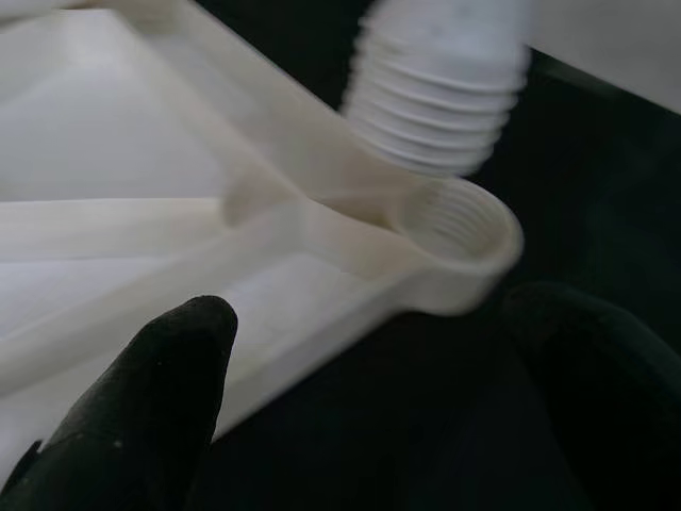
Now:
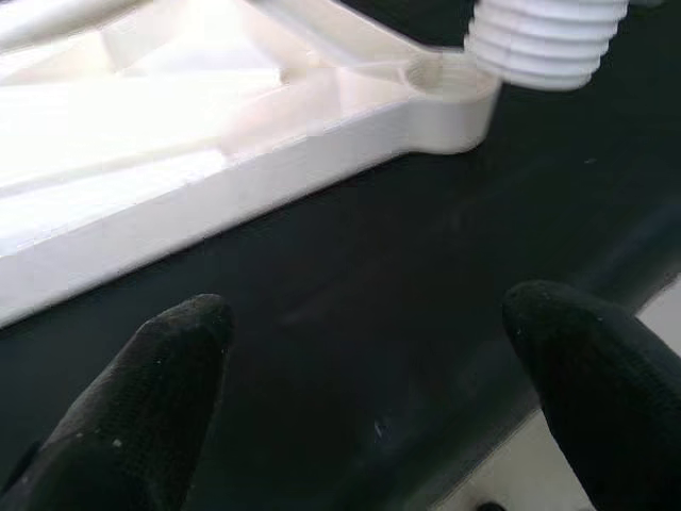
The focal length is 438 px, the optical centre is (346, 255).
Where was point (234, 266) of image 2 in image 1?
out of view
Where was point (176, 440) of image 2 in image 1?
on the gripper
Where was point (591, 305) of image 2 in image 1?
on the gripper
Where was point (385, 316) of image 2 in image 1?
out of view
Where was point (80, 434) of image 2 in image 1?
on the gripper
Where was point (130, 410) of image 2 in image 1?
on the gripper
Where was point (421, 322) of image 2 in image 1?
out of view
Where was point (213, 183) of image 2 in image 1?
hidden
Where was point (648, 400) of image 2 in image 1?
on the gripper
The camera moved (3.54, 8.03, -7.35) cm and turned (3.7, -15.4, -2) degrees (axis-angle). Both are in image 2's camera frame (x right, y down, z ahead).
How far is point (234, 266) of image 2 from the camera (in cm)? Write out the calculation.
Match in image 1: out of view, so can't triangulate
Depth by eye ≈ 18.9 cm
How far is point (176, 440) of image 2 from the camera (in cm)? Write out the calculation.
Match in image 1: it moves with the camera, so can't triangulate
Depth by eye ≈ 6.6 cm
